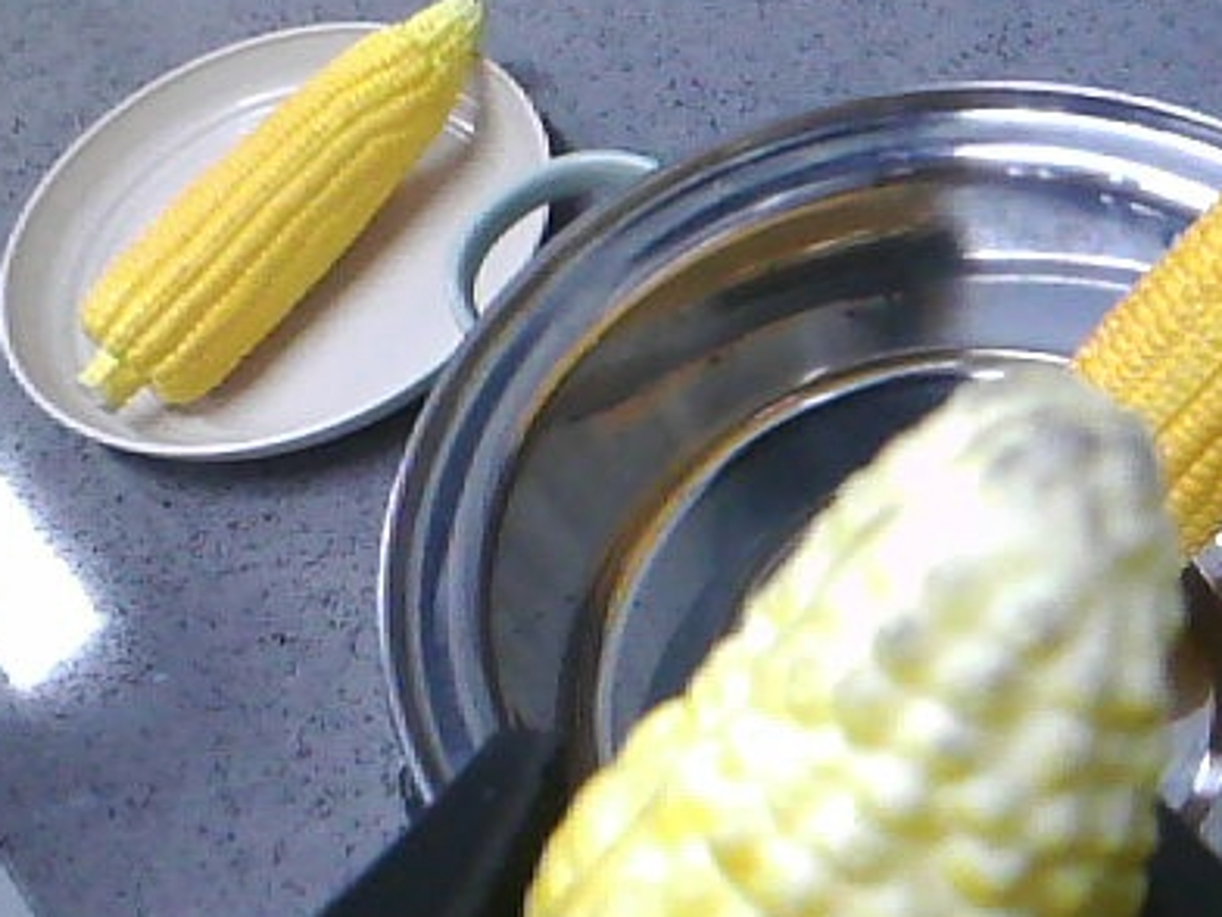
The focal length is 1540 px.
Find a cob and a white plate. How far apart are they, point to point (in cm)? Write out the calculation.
Cob: pixel (260, 226), depth ≈ 51.7 cm
White plate: pixel (372, 335), depth ≈ 54.0 cm
Difference in the image plane ≈ 4.6 cm
Depth difference = 54.0 - 51.7 = 2.3 cm
Straight-line distance = √(difference in the image plane² + depth difference²) = √(4.6² + 2.3²) = 5.1 cm
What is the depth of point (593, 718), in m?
0.35
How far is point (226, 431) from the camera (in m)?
0.52
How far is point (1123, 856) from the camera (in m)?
0.09
